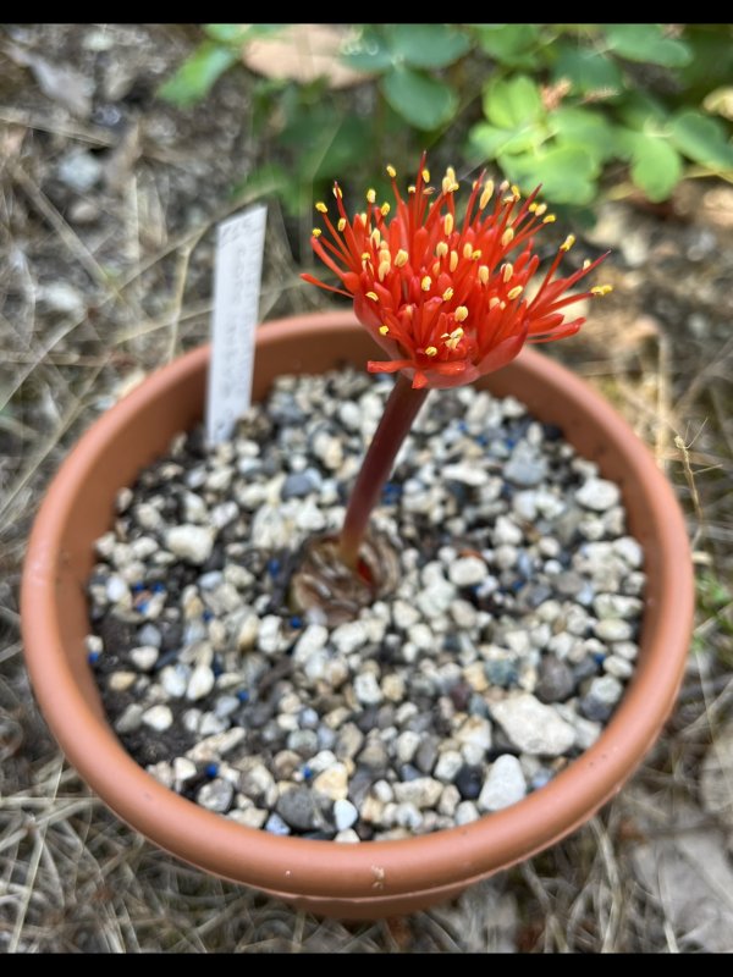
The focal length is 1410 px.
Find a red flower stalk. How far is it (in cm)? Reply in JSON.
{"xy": [440, 297], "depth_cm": 29.9}
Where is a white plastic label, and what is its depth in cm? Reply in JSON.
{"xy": [233, 320], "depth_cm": 37.0}
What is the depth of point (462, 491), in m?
0.399
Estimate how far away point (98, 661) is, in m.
0.364
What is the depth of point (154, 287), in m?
0.473
